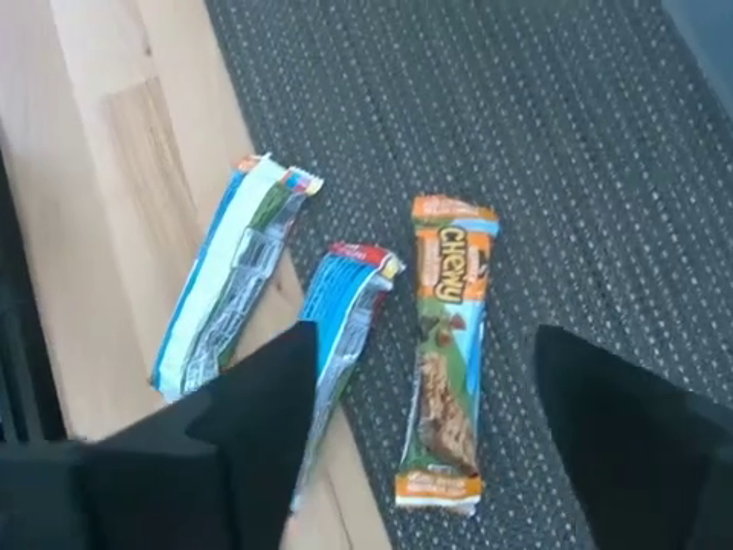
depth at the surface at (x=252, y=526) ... 2.9in
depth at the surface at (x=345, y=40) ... 9.9in
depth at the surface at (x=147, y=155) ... 10.1in
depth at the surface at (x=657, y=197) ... 8.9in
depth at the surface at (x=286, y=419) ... 3.4in
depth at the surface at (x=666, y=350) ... 8.5in
